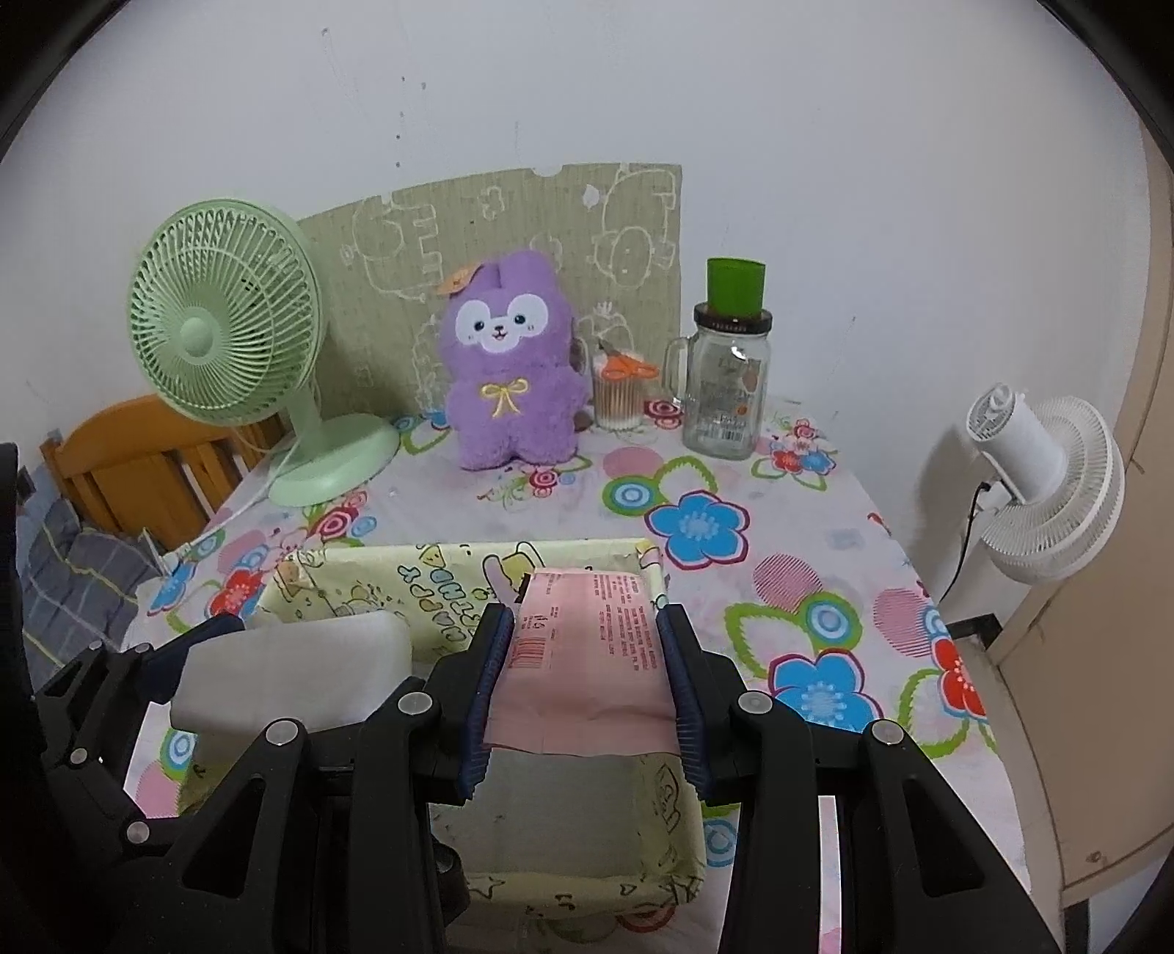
- If I poke the green desk fan on its left side, will it slide toward the centre of the photo?
- yes
- In a depth map where nearer surfaces are rendered brighter, which of the green desk fan or the purple plush rabbit would appear brighter?
- the green desk fan
- If the wrist camera rolled 180 degrees about its lens axis, on which side of the purple plush rabbit would the green desk fan appear, right or left?
- right
- If a lamp at the camera lit two equally pale objects, which would get more light, the green desk fan or the pink soft packet near (x=585, y=680)?
- the pink soft packet
- Would the pink soft packet near (x=585, y=680) need a longer hook than the purple plush rabbit to pull it in to the camera?
- no
- Taking image rows numbered from the bottom, is the row of the pink soft packet near (x=585, y=680) minus the row of the purple plush rabbit negative or positive?
- negative
